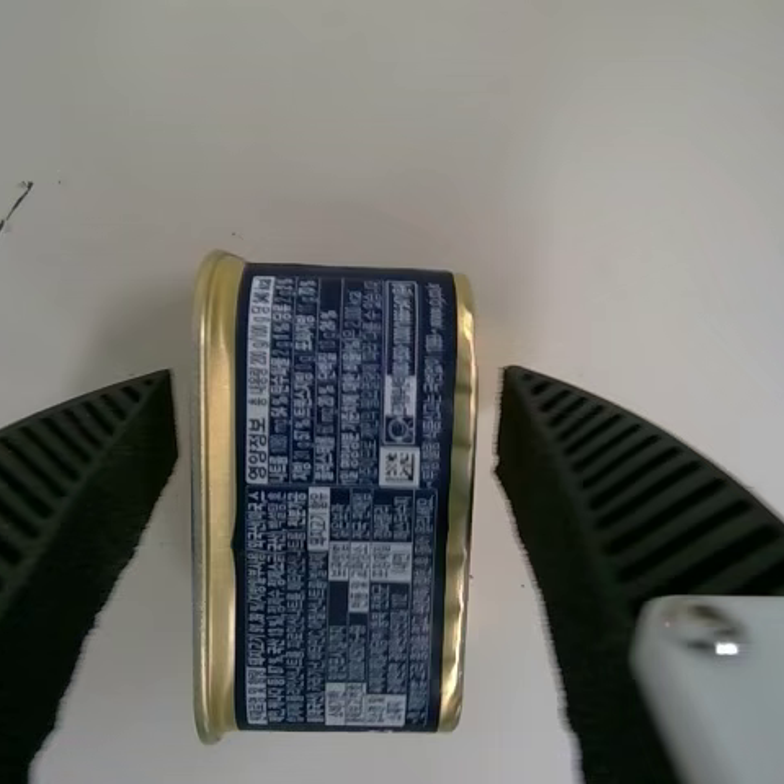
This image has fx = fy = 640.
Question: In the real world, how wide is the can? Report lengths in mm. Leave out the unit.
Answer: 52

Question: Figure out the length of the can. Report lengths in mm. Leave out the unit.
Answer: 91

